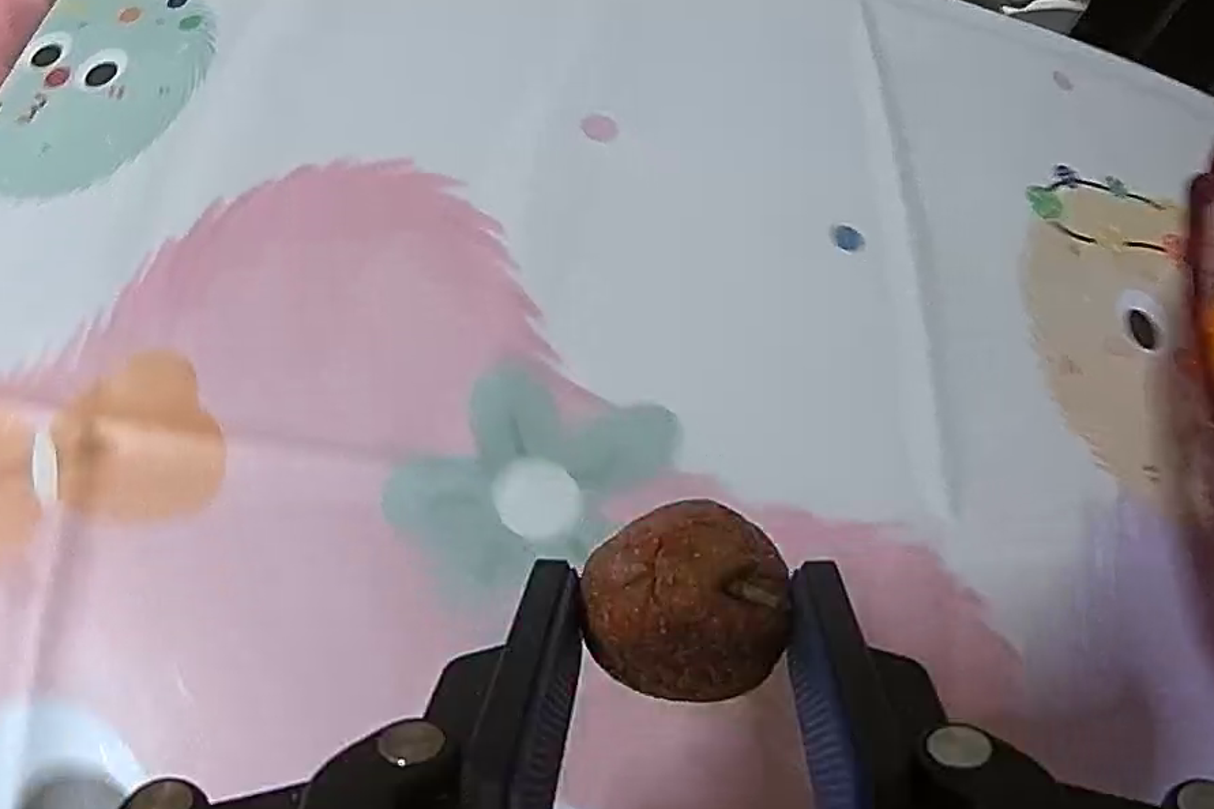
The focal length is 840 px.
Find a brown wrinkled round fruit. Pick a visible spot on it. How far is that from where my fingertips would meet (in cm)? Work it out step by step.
Where the fingertips would meet: at (670, 597), depth ≈ 13.1 cm
Brown wrinkled round fruit: at (687, 594), depth ≈ 10.7 cm
Ahead = object depth - fingertip depth = 10.7 - 13.1 = -2.4 cm
Right of the fingertips ≈ 0.2 cm
Down from the fingertips ≈ -0.7 cm
Total distance = √(ahead² + right² + down²) = √((-2.4)² + 0.2² + (-0.7)²) = 2.5 cm
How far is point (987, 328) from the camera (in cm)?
27.0
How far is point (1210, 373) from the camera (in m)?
0.191
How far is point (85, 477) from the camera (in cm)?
18.3
